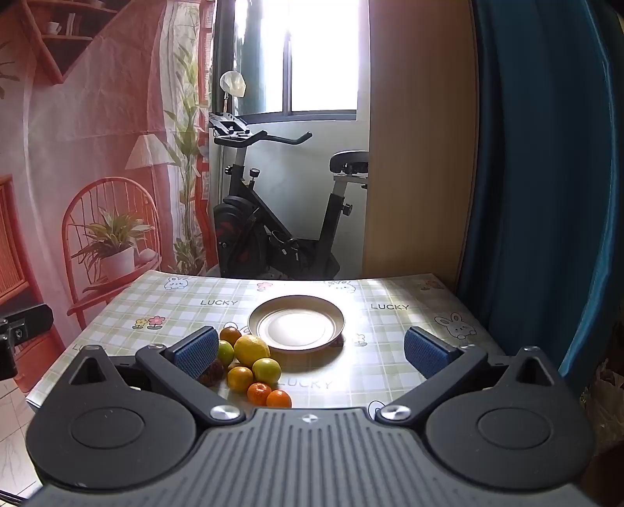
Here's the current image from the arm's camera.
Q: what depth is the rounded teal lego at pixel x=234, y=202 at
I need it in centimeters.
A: not visible
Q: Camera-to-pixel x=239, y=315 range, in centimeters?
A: approx. 61.1 centimetres
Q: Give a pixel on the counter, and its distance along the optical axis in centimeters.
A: x=390, y=332, 55.1 centimetres
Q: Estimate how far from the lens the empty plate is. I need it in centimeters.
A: approx. 57.9 centimetres
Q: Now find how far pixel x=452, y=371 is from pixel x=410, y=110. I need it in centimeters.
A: approx. 77.2 centimetres
